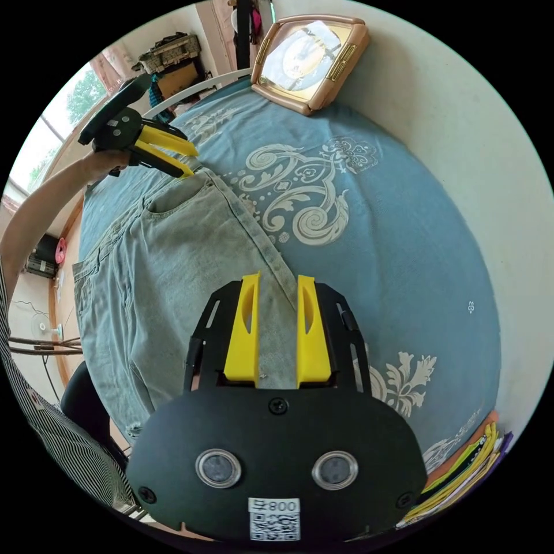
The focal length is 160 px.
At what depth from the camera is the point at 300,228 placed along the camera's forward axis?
240 mm

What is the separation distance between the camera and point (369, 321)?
209 mm

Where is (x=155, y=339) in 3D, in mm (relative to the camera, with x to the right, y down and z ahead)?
(-209, 95, 218)

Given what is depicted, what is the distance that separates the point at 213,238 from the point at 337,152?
29.7 centimetres

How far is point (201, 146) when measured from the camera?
0.979ft

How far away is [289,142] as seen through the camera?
27.5 cm

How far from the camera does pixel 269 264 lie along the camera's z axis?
0.235 m

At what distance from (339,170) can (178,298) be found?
362mm

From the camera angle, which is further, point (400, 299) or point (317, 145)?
point (317, 145)

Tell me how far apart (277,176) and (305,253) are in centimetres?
15.8

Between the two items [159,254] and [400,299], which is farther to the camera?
[159,254]

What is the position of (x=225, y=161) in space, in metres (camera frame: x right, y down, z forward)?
(-0.114, -0.258, 0.279)

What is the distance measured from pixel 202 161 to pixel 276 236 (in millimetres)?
272

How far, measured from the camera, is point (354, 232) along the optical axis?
0.755 ft

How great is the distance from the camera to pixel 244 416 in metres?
0.042

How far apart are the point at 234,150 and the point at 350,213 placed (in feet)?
0.937

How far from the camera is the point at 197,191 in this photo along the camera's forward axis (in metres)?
0.266

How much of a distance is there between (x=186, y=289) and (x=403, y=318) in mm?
343

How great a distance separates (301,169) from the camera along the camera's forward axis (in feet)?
0.848

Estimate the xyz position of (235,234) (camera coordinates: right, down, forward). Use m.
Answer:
(-0.071, -0.077, 0.248)
